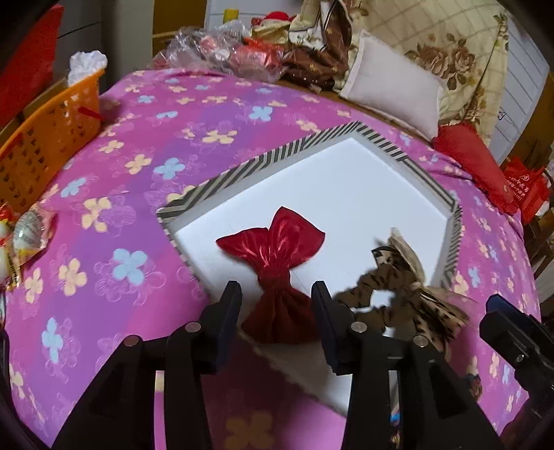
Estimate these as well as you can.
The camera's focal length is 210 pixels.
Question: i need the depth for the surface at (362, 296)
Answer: Around 15.8 centimetres.

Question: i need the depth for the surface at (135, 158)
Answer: Around 22.6 centimetres.

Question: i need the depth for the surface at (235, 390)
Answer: Around 11.7 centimetres.

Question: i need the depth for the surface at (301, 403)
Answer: Around 11.8 centimetres.

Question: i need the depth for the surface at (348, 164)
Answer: Around 27.6 centimetres.

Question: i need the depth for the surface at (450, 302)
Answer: Around 12.1 centimetres.

